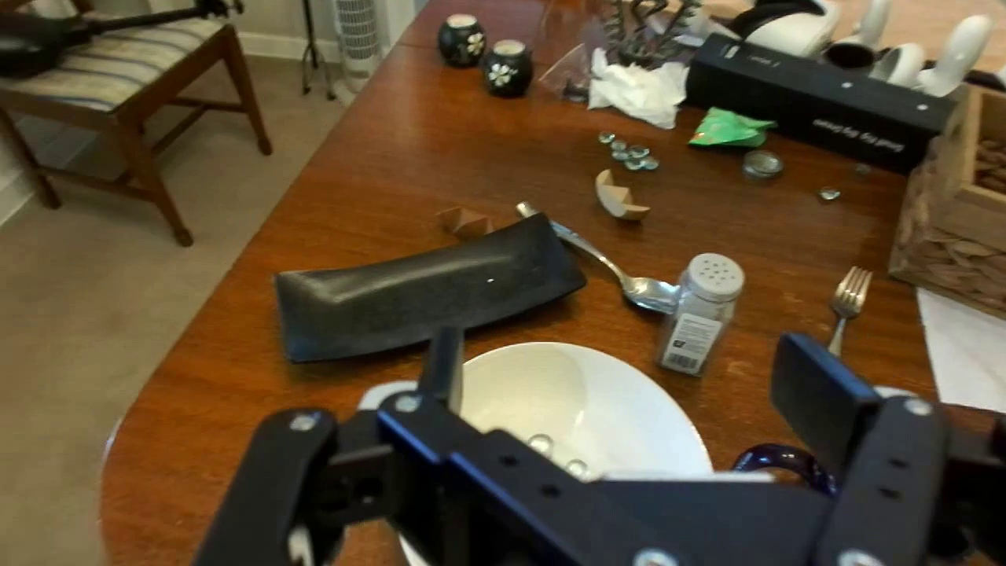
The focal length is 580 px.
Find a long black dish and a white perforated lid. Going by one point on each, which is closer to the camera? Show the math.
Long black dish: pixel (424, 292), depth ≈ 50.9 cm
White perforated lid: pixel (716, 277), depth ≈ 42.5 cm
Comparison: 42.5 < 50.9
Closer: white perforated lid
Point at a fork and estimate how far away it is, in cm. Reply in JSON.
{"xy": [848, 299], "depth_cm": 54.8}
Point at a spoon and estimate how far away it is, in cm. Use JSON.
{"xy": [652, 295], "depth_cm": 53.0}
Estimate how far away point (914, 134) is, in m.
0.661
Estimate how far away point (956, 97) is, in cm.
77.5
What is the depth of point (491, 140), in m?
0.708
